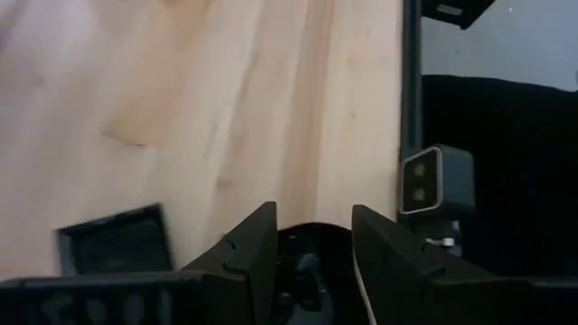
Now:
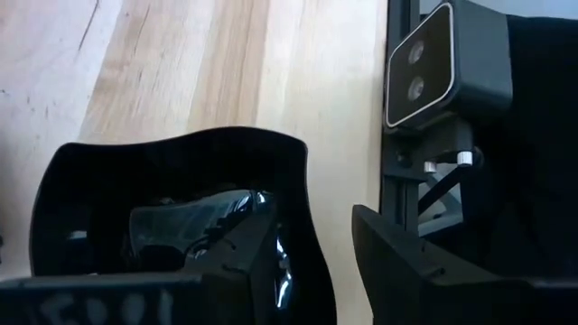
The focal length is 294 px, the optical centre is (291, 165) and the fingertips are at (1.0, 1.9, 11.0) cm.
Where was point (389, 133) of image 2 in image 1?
[403, 215]
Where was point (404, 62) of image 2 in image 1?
[411, 174]
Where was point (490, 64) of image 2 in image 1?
[463, 187]
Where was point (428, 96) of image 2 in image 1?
[426, 202]
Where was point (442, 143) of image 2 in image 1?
[435, 229]
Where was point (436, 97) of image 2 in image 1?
[431, 205]
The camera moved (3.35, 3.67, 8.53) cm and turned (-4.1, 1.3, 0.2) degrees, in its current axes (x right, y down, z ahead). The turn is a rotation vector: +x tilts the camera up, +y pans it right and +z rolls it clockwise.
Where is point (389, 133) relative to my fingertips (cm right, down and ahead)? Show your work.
In image 1: (403, 215)
Lens distortion: small
Without the rotation = (403, 215) rotated by (4.1, -1.3, -0.2) degrees = (395, 193)
Shift in y = 193 - 133 = 60 px
Pixels from centre = 193 - 165 = 28 px
Depth = (focal length × move down - pixels from centre × move ahead) / shift = (294 × 3.67 - 28 × 8.53) / 60 = (1078.98 - 238.84) / 60 = 840.14 / 60 = 14.0 cm
Right of the camera = (x - centre x) × depth / focal length = (389 - 291) × 14.0 / 294 = 4.7 cm
Down from the camera = (y - centre y) × depth / focal length = (133 - 165) × 14.0 / 294 = -1.5 cm
From the fingertips = (right, down, depth) - fingertips = (4.7, -1.5, 14.0) - (1.0, 1.9, 11.0) = (3.7, -3.4, 3.0) cm
Between the fingers? no
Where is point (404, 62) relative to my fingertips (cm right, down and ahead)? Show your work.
In image 1: (411, 174)
Lens distortion: small
Without the rotation = (411, 174) rotated by (4.1, -1.3, -0.2) degrees = (403, 153)
Shift in y = 153 - 62 = 91 px
Pixels from centre = 153 - 165 = -12 px
Depth = (focal length × move down - pixels from centre × move ahead) / shift = (294 × 3.67 - (-12) × 8.53) / 91 = (1078.98 - (-102.36)) / 91 = 1181.34 / 91 = 13.0 cm
Right of the camera = (x - centre x) × depth / focal length = (404 - 291) × 13.0 / 294 = 5.0 cm
Down from the camera = (y - centre y) × depth / focal length = (62 - 165) × 13.0 / 294 = -4.6 cm
From the fingertips = (right, down, depth) - fingertips = (5.0, -4.6, 13.0) - (1.0, 1.9, 11.0) = (4.0, -6.5, 2.0) cm
Between the fingers? no
